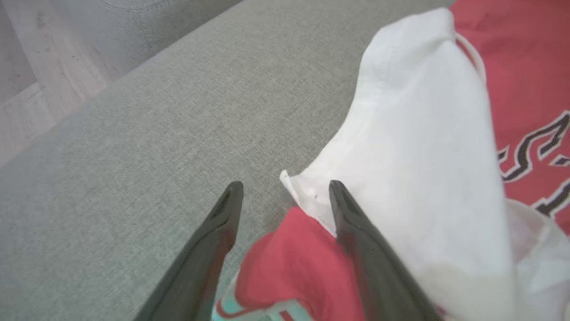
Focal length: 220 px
[request] How far is pixel (80, 220) away from pixel (194, 157)? [millimetres] Digits only.
[reply] 79
[request] How far is pixel (107, 163) from where the picture was taken? [millimetres] Digits only.
[reply] 143
[request] Tell me the distance between the camera and pixel (194, 157). [millimetres] Digits only.
[reply] 138
[request] At what distance from the camera does pixel (80, 220) appear? [millimetres] Digits only.
[reply] 128
[request] Has pixel (253, 190) got more than 90 mm of space between it and the camera?
[reply] yes
[request] what depth is pixel (268, 87) at
[millimetres] Digits only.
[reply] 155
[request] From the camera, how far is pixel (138, 253)? [millimetres] Digits only.
[reply] 117
